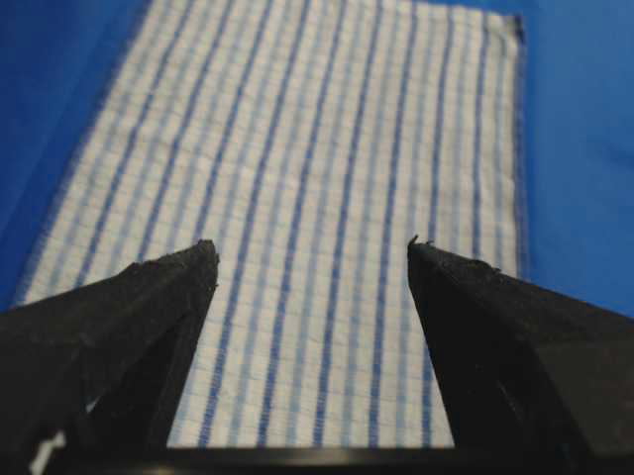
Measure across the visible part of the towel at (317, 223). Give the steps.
Real size ~ 26.4 cm
Edges: (46, 223), (521, 223)
Apparent size = 521 - 46 = 475 px
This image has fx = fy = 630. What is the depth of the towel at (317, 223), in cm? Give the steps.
Depth = focal length * real size / apparent size = 630 * 26.4 / 475 = 35.0 cm
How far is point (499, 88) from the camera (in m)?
0.42
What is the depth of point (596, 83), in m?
0.43
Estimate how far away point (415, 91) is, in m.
0.41
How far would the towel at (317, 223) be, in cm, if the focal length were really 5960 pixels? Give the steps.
Depth = focal length * real size / apparent size = 5960 * 26.4 / 475 = 331.3 cm
